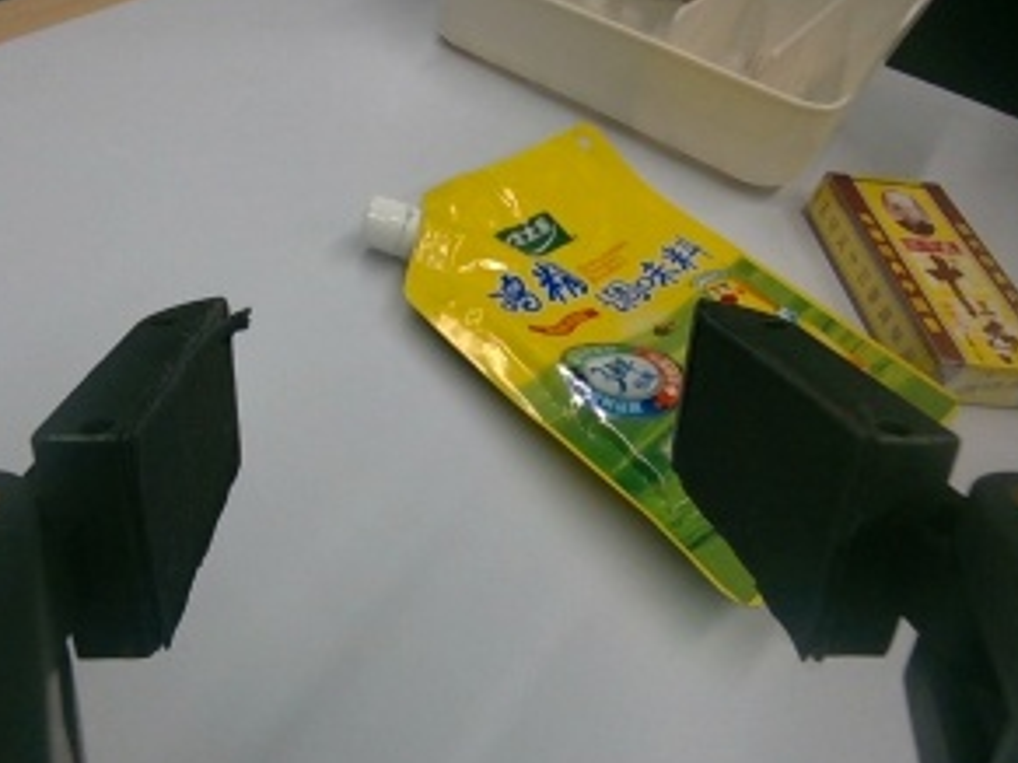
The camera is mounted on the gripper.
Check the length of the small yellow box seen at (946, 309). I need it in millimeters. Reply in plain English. It's 125 mm long.
